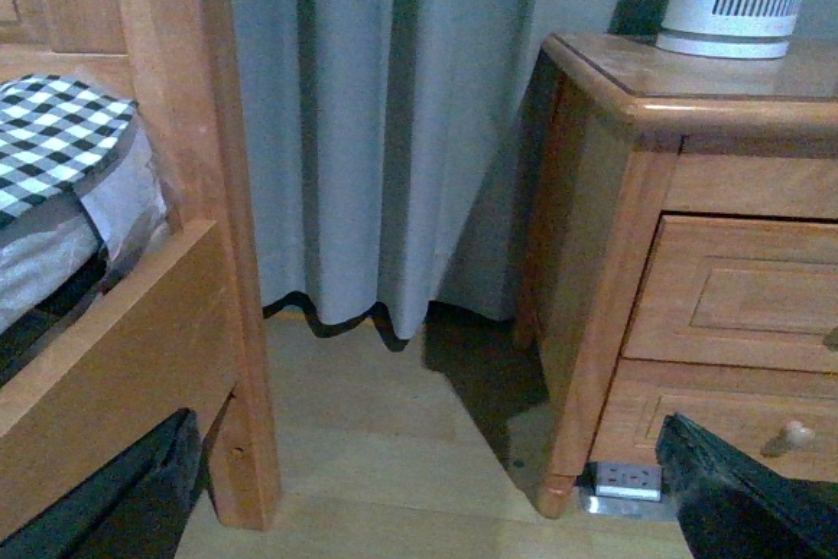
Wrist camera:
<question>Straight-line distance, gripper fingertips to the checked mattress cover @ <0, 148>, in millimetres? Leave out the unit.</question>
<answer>326</answer>
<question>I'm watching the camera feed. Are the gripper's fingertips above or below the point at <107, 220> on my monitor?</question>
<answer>below</answer>
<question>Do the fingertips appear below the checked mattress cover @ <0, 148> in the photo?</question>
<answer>yes</answer>
